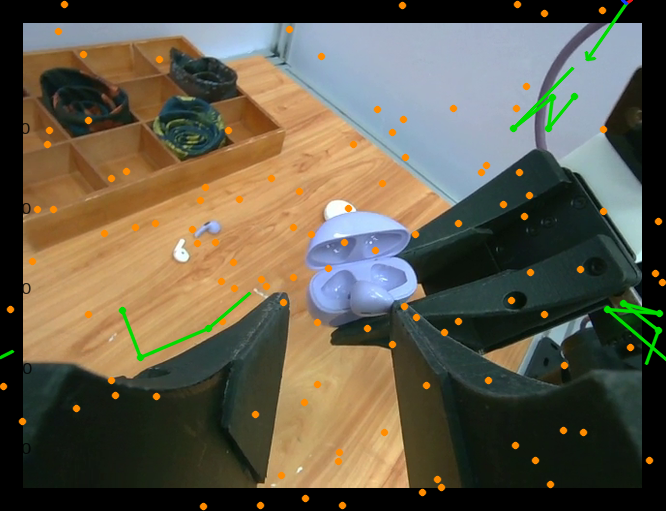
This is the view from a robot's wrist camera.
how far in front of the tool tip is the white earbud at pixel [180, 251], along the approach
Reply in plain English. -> Approx. 198 millimetres.
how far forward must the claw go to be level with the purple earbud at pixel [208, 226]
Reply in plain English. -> About 242 millimetres, forward only.
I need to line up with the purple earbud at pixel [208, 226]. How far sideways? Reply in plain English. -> Best guess: 164 millimetres left.
